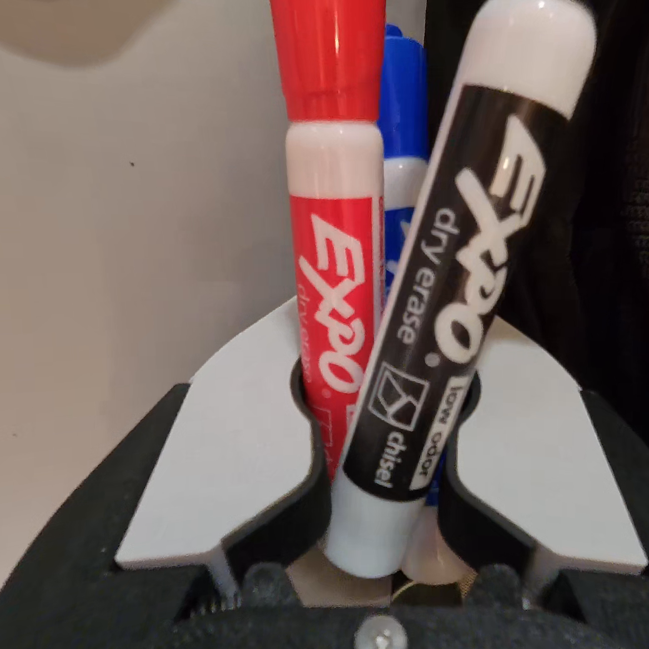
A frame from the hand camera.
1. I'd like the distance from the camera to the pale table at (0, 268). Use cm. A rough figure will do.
about 12 cm
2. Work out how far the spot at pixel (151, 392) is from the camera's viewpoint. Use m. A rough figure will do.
about 0.14 m
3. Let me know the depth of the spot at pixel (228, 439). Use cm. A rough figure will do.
about 8 cm
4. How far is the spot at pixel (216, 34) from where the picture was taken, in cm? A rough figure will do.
about 13 cm
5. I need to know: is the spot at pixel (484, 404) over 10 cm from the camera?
no
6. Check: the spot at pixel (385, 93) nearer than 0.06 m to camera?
no
